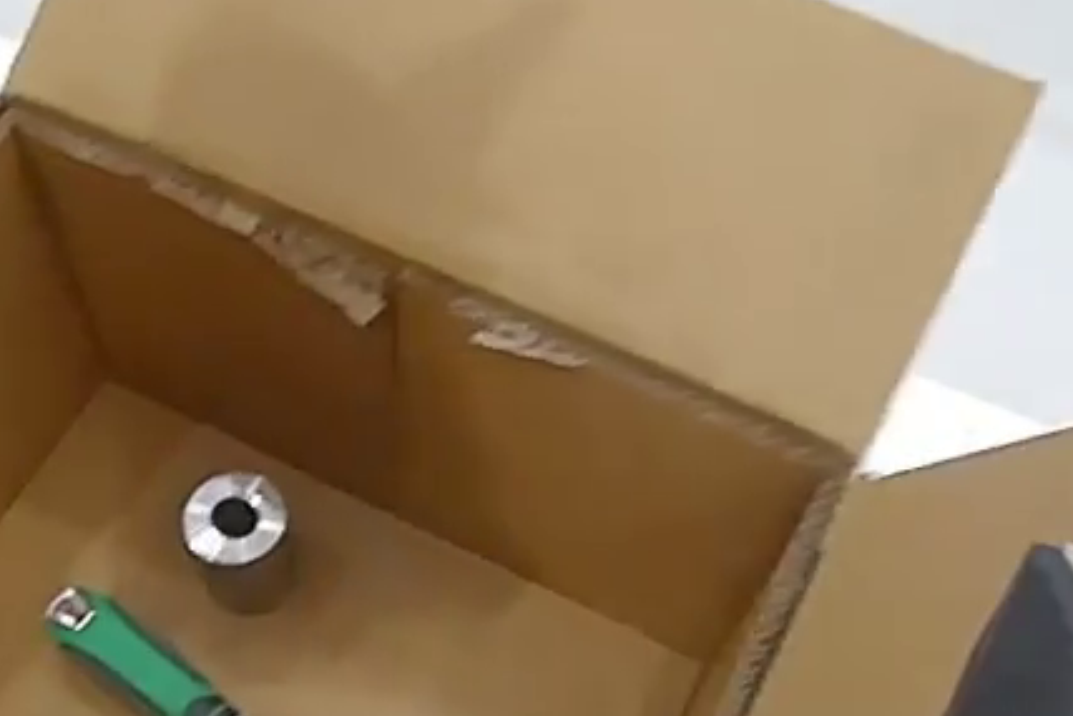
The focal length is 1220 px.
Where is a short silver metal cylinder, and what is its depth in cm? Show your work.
Position in the image: (232, 523)
Endpoints: (238, 471), (238, 611)
Size in the image = 611 - 471 = 140 px
Actual size ≈ 5.5 cm
Depth = focal length · actual size / size in the image = 1220 · 5.5 / 140 = 47.9 cm
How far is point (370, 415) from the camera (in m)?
0.462
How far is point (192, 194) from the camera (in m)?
0.407
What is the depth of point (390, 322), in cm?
40.8
